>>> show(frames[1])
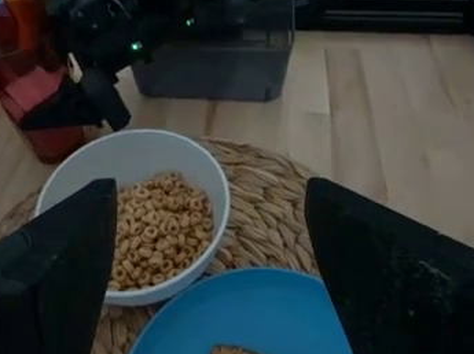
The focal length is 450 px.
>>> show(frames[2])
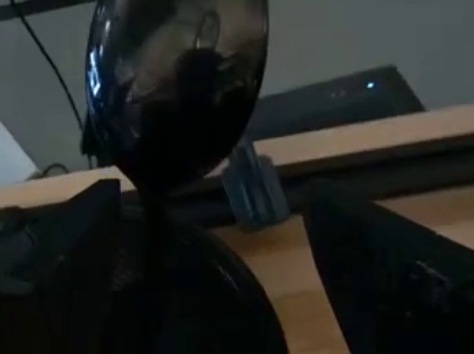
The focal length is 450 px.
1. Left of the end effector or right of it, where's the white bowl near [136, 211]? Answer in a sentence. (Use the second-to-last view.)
Aligning the TCP with the white bowl near [136, 211] requires a shift to the left.
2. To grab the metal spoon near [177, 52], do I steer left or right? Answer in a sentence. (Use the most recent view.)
To center on the metal spoon near [177, 52], the arm must translate left.
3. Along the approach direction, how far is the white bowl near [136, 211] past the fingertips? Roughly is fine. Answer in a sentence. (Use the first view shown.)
Ignoring sideways offset, the white bowl near [136, 211] is ahead of the fingertips along the tool axis by 9 inches.
